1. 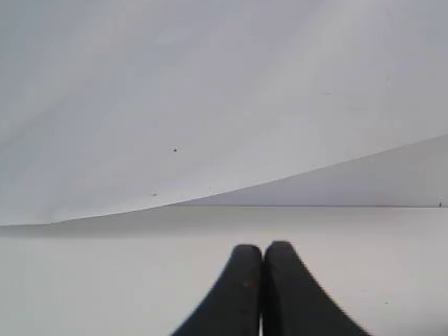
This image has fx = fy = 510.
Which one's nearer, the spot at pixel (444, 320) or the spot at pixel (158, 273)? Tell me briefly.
The spot at pixel (444, 320) is nearer.

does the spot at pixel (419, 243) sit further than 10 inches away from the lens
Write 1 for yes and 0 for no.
1

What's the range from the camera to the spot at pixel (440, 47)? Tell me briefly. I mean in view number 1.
Roughly 22.1 inches.

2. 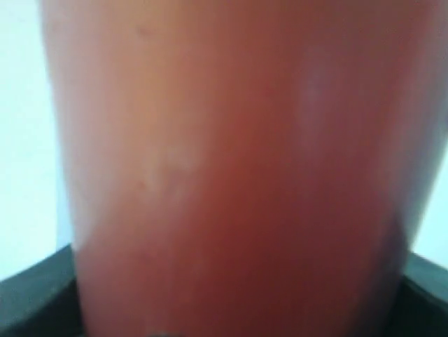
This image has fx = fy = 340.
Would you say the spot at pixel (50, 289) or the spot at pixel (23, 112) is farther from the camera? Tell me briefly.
The spot at pixel (23, 112), by depth.

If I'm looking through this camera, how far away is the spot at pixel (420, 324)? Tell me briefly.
It's roughly 2.9 inches from the lens.

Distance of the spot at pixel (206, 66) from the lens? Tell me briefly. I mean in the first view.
It's about 23.6 inches away.

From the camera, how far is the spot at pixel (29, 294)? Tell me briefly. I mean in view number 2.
I'd estimate 2.8 inches.

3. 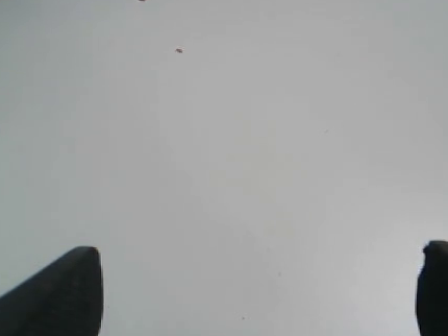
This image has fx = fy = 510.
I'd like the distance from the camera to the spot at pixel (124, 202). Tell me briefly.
It's about 8.6 inches away.

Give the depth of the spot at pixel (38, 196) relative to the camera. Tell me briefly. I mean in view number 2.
About 14.8 inches from the camera.

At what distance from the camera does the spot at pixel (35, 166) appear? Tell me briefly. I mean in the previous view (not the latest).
About 14.3 inches from the camera.

